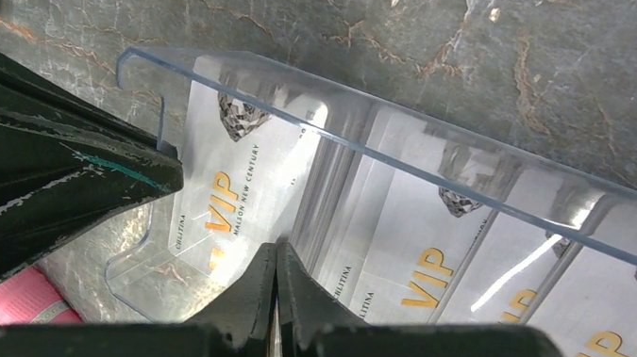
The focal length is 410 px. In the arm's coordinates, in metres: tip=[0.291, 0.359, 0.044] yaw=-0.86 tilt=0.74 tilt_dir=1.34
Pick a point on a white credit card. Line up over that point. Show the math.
White credit card: at (239, 198)
Going straight down, the gripper lands at: (314, 222)
Error right in the picture ≈ -0.019 m
Error up in the picture ≈ 0.016 m
Picture right, in the arm's axes = (cos(yaw), sin(yaw)) = (cos(-0.86), sin(-0.86)) = (0.652, -0.758)
Picture up, in the arm's axes = (-sin(yaw), cos(yaw)) = (0.758, 0.652)
Move = error right * picture right + error up * picture up = -0.019 * (0.652, -0.758) + 0.016 * (0.758, 0.652) = (0.000, 0.025) m
Goal = tip + move = (0.291, 0.359) + (0.000, 0.025) = (0.291, 0.384) m
Distance to move = sqrt(0.000^2 + 0.025^2) = 0.025 m
Already lined up (within 0.02 m)? 0.025 >= 0.02, so no
